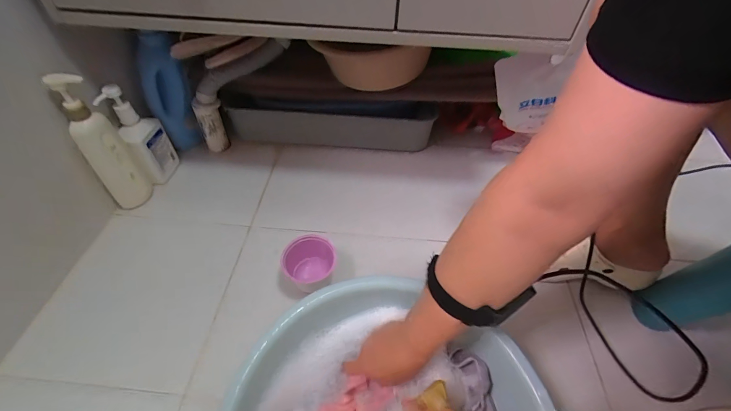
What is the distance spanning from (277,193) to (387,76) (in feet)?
1.078

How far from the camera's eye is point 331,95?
0.735 meters

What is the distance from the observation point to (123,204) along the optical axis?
2.129 feet

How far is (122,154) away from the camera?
2.009 feet

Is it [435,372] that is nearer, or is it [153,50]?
[435,372]

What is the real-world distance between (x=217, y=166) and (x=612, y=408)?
2.704 feet

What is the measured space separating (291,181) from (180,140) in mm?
275

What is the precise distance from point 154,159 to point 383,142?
0.497 metres

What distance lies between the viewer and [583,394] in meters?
0.462

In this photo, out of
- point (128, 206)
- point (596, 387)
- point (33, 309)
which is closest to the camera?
point (596, 387)

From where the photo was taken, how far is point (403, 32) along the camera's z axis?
46.7cm

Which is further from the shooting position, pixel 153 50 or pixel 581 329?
pixel 153 50

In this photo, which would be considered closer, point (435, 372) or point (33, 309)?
point (435, 372)

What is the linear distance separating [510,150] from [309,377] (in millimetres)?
656

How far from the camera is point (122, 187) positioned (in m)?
0.631

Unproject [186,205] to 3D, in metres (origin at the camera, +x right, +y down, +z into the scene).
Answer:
(-0.366, 0.000, 0.683)

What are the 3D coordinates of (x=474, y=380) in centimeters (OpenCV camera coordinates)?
(13.6, 21.7, 41.5)

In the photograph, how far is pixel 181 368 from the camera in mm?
533

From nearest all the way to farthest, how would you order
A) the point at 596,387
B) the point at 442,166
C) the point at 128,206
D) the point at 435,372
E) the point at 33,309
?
the point at 435,372 → the point at 596,387 → the point at 33,309 → the point at 128,206 → the point at 442,166

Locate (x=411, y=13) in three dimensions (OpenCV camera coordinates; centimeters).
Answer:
(6.3, -26.4, 46.0)

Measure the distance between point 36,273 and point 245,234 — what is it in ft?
1.077

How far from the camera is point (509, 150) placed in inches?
31.34

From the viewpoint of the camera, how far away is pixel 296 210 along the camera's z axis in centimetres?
68.8
